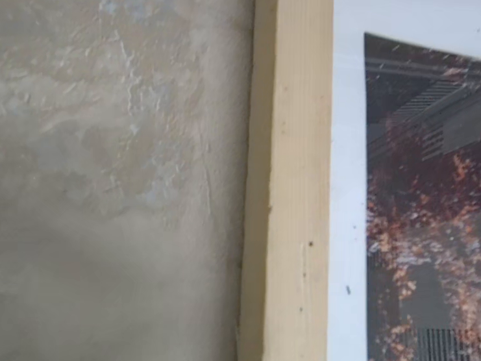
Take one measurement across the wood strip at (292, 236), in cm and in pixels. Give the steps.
Physical span ≈ 2.8 cm
Edges: (244, 234), (328, 238)
Apparent span = sqrt((328 - 244)^2 + (238 - 234)^2) = 84 px
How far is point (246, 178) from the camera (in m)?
0.149
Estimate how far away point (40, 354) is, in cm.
12.5
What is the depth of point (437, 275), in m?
0.160
